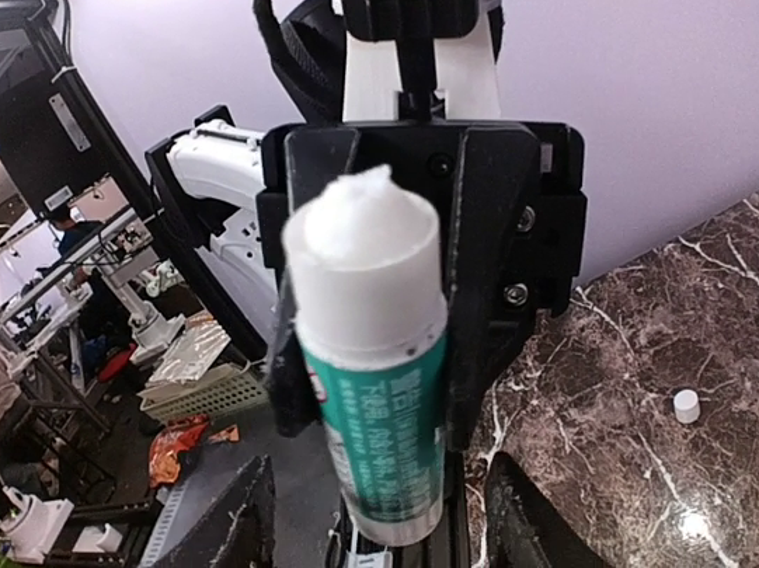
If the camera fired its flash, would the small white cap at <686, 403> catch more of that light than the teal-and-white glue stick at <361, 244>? no
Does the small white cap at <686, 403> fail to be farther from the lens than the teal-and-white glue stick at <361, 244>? no
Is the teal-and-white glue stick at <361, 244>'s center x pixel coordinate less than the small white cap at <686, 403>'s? yes
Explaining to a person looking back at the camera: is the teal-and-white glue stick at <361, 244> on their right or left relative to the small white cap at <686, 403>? right
